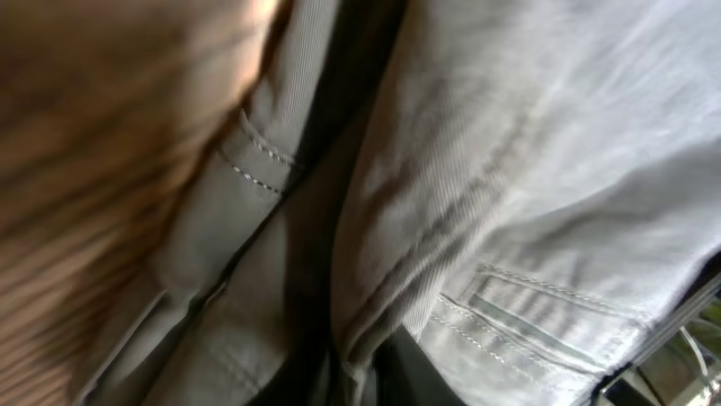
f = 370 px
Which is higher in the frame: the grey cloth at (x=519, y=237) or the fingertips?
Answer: the grey cloth at (x=519, y=237)
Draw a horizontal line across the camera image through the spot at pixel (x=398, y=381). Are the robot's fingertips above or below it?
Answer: above
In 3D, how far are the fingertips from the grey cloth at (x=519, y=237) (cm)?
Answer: 8.6
